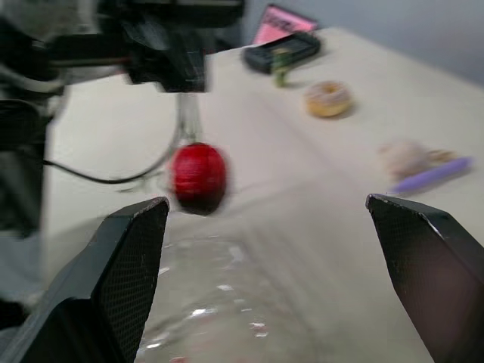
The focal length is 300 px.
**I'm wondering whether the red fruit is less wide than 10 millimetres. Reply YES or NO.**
NO

